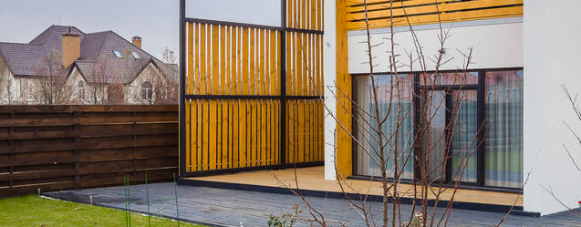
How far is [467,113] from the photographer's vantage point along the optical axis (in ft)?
34.1

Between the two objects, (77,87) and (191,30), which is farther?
(77,87)

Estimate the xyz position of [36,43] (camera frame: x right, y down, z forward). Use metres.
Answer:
(-12.85, -3.63, 36.59)

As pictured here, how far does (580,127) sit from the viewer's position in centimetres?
920

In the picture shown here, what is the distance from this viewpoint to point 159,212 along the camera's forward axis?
9823 mm

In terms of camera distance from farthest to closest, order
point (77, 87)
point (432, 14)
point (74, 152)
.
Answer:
1. point (77, 87)
2. point (74, 152)
3. point (432, 14)

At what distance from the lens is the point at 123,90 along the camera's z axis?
1143 inches

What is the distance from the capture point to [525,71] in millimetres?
8645

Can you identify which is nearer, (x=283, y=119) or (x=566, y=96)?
(x=566, y=96)

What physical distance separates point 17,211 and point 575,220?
26.2 ft

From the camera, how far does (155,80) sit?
33.7m

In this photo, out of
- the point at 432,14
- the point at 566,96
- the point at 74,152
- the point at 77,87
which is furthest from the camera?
the point at 77,87

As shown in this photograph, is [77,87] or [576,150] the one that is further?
[77,87]

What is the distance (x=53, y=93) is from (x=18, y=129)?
1241 centimetres

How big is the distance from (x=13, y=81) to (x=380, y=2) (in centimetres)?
2732

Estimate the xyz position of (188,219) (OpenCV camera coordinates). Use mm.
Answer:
(-1315, 1398, 9106)

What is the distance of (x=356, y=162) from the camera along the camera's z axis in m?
12.3

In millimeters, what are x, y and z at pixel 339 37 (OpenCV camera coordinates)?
(905, -1374, 11987)

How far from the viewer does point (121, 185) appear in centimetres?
1358

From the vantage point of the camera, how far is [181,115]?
13172mm

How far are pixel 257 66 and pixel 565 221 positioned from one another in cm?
767

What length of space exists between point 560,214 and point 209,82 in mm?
7365

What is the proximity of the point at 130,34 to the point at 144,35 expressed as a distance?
27.3 inches
